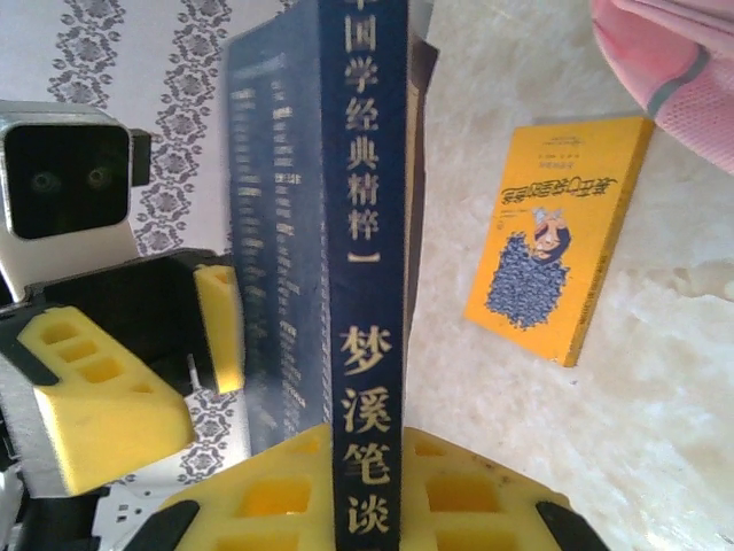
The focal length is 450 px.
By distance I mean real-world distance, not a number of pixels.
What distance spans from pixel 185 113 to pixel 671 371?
69.0cm

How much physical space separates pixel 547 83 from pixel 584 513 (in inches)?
19.74

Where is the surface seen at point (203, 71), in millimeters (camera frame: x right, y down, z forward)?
(-250, -318, 683)

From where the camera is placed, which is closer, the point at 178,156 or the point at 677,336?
the point at 677,336

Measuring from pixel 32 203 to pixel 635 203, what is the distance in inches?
15.37

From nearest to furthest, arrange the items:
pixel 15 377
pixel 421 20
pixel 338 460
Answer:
pixel 338 460, pixel 15 377, pixel 421 20

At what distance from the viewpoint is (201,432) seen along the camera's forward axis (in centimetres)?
72.9

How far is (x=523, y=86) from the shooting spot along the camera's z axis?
505 mm

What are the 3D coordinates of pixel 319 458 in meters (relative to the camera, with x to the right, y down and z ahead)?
(-0.008, 0.030, 0.077)

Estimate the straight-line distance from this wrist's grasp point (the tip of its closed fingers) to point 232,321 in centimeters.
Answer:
10.7

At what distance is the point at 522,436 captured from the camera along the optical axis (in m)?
0.42

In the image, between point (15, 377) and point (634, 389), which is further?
point (634, 389)

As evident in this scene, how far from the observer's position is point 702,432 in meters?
0.29

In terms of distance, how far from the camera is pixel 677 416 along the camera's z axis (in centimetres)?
30.2

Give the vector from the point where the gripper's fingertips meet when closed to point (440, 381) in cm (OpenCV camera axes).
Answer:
(8.9, 8.7, 45.3)

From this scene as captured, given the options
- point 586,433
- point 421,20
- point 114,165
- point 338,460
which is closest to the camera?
point 338,460

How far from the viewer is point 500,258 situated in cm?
46.6

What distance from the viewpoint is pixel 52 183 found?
0.16m

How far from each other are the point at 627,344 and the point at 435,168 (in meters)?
0.38

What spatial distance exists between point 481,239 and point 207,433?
1.753 feet

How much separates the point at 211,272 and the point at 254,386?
51 millimetres

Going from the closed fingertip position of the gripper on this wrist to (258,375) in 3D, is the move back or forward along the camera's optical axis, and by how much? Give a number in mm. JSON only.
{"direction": "forward", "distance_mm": 81}

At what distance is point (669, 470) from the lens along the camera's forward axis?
30.1 centimetres

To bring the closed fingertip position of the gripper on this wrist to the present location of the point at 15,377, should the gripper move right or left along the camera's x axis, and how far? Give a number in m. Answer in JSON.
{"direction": "left", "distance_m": 0.099}

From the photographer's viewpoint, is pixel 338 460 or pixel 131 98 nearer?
pixel 338 460

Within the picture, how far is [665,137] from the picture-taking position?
1.132 feet

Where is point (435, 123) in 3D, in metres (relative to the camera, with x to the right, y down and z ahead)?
(0.101, -0.234, 0.671)
